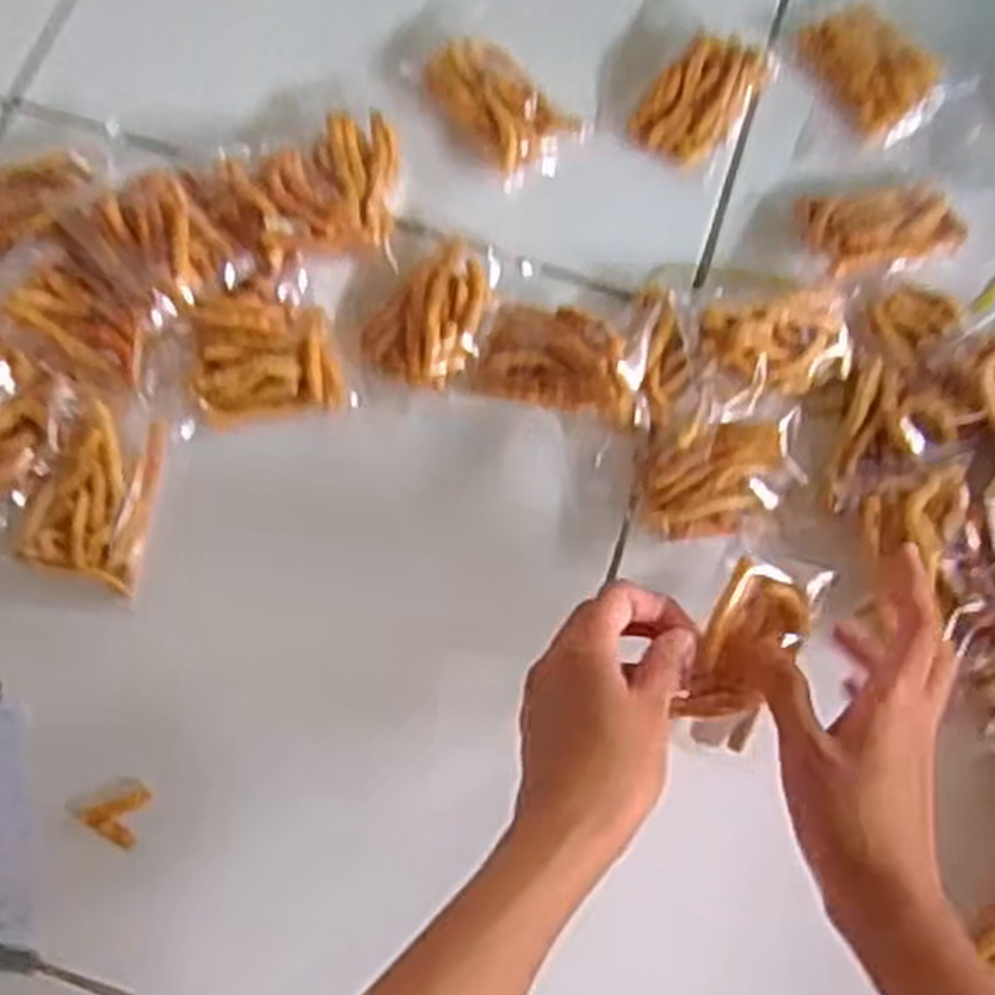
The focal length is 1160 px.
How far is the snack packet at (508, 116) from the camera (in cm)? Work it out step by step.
Edge pixels: (430, 48), (549, 162)
Actual size ~ 9.1 cm
Size in the image = sqrt((549 - 430)**2 + (162 - 48)**2) = 165 px
Depth = focal length * actual size / size in the image = 1160 * 9.1 / 165 = 64.0 cm
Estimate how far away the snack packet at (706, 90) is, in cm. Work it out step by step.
Edge pixels: (736, 36), (658, 158)
Actual size ~ 8.1 cm
Size in the image = sqrt((736 - 658)**2 + (158 - 36)**2) = 145 px
Depth = focal length * actual size / size in the image = 1160 * 8.1 / 145 = 64.8 cm
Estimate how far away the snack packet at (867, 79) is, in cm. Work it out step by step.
Edge pixels: (826, 12), (914, 120)
Actual size ~ 7.8 cm
Size in the image = sqrt((914 - 826)**2 + (120 - 12)**2) = 139 px
Depth = focal length * actual size / size in the image = 1160 * 7.8 / 139 = 65.1 cm
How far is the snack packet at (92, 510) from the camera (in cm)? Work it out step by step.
Edge pixels: (105, 404), (49, 571)
Actual size ~ 8.4 cm
Size in the image = sqrt((105 - 49)**2 + (571 - 404)**2) = 176 px
Depth = focal length * actual size / size in the image = 1160 * 8.4 / 176 = 55.4 cm
